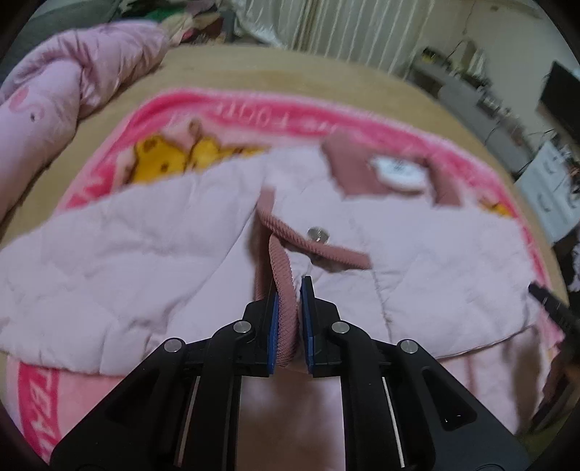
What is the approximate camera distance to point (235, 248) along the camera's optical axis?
16.8cm

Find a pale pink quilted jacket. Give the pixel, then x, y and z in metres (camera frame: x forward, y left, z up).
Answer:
(127,253), at (0.147, 0.133, -0.018)

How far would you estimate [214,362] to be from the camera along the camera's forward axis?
0.060 meters

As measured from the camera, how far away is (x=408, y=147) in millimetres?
408

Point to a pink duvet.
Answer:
(54, 90)

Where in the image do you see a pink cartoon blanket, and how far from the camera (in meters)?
(290,108), 0.381 meters

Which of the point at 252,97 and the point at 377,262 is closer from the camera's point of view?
the point at 377,262

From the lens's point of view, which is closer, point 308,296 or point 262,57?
point 308,296

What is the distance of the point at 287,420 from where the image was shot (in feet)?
0.348

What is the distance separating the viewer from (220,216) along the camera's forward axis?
0.598 ft

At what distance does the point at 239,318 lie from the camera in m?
0.136

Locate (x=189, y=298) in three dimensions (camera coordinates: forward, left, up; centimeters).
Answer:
(13.7, 6.8, -4.5)

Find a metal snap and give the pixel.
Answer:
[317, 233]

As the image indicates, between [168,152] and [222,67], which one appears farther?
[222,67]

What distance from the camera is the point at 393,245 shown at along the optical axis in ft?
0.572

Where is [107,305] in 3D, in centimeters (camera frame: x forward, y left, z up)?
(11.8, 13.5, -5.5)

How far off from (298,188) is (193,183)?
10.5 centimetres

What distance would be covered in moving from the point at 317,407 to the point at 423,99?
54.61 inches

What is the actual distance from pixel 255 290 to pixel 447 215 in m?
0.222

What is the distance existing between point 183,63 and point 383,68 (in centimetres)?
225.4

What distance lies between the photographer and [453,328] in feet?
0.433
